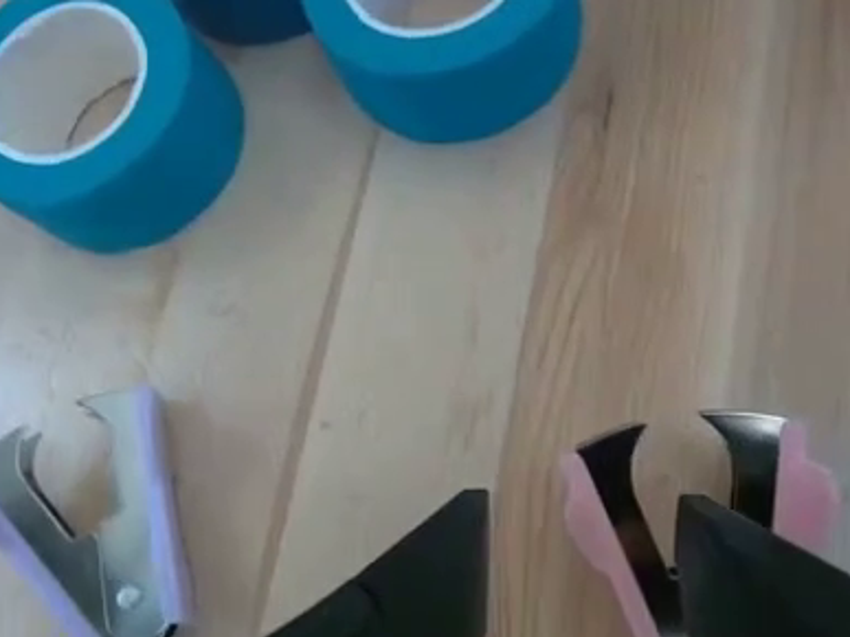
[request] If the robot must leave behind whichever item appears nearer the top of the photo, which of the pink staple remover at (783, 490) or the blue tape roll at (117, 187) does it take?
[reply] The pink staple remover.
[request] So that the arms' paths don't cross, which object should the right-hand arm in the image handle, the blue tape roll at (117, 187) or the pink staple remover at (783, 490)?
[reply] The pink staple remover.
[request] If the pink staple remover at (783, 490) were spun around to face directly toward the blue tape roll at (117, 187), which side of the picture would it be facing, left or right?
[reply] Left.
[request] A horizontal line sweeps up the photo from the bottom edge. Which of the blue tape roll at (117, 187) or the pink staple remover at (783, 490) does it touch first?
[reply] The pink staple remover.
